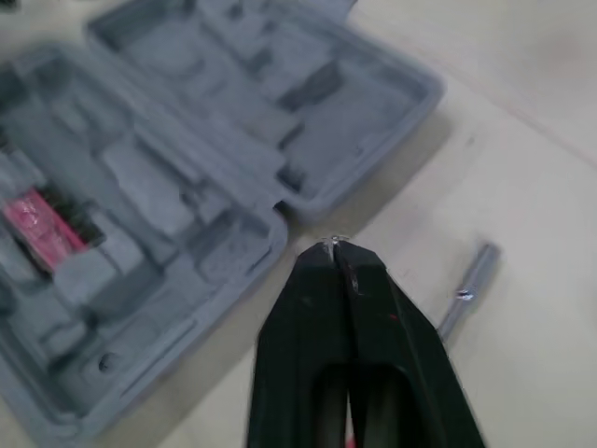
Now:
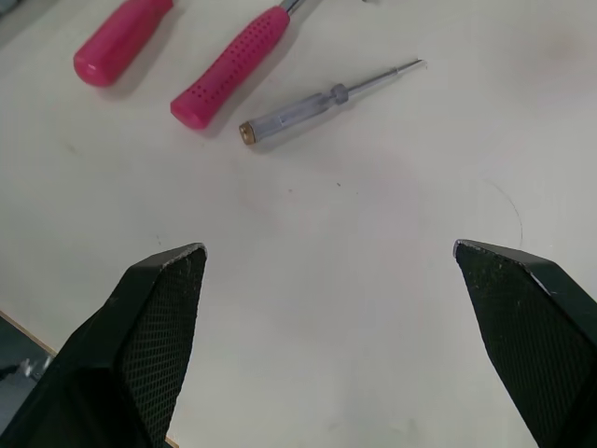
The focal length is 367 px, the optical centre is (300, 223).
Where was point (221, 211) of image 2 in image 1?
out of view
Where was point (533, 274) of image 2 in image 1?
on the gripper
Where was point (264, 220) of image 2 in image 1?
out of view
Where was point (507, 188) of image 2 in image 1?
out of view
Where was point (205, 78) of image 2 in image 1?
out of view
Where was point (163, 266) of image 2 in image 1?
on the gripper
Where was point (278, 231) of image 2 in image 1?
out of view
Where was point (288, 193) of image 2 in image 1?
out of view
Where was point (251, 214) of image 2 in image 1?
out of view
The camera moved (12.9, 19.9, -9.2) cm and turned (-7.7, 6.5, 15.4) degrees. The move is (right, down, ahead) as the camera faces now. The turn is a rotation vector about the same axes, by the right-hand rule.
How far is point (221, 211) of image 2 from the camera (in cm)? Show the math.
In image 1: out of view, so can't triangulate
Estimated depth ≈ 19.8 cm
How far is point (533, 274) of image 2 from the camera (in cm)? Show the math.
In image 1: it moves with the camera, so can't triangulate
Estimated depth ≈ 7.0 cm
